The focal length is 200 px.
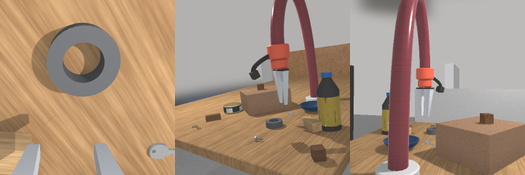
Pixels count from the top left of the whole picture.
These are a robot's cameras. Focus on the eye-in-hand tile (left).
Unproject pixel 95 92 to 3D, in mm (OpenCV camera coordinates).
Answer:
(6, 4, 163)

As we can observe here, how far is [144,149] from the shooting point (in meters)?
0.22

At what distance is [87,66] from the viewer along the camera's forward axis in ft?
0.57

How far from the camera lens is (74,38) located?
0.470 ft

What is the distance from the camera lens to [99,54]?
0.557ft

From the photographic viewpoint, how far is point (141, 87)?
187 millimetres

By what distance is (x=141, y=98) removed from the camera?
0.19m

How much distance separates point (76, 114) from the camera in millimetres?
192

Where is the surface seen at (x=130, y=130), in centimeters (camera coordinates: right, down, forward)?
(4.2, 4.3, 20.5)

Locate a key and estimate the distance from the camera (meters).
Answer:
[165,151], 0.216 meters

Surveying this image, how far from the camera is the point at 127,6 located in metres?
0.16
